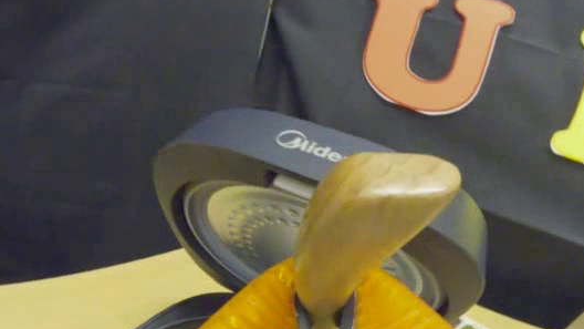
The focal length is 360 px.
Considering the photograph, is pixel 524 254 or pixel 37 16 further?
pixel 37 16

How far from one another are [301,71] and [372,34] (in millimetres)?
195

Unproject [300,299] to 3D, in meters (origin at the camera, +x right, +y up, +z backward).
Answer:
(0.002, -0.053, -0.116)

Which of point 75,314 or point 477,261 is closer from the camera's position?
point 477,261

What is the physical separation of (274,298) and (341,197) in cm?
5.6

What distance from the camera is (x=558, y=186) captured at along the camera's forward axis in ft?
1.825

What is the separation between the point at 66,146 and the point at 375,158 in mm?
978

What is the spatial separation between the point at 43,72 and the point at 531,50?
1.164 m

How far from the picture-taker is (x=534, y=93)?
0.563 meters

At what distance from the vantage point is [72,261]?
0.938 metres

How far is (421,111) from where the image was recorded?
0.693m

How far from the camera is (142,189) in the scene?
918 millimetres

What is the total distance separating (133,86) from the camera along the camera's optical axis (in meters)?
0.793

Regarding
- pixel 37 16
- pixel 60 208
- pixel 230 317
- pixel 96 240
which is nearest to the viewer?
pixel 230 317

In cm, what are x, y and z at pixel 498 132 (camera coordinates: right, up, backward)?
(40.6, 6.1, -61.6)

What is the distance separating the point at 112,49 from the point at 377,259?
88.8cm

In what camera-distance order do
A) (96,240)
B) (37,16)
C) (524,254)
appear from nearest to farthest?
(524,254), (37,16), (96,240)

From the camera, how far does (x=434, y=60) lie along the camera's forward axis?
0.659 metres

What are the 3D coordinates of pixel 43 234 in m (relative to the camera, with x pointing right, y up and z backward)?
(-0.731, -0.261, -0.844)

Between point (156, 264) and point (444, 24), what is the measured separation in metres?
0.738

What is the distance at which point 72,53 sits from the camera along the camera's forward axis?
2.497 feet

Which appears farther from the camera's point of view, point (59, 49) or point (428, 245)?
point (59, 49)

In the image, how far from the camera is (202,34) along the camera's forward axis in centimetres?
72.3
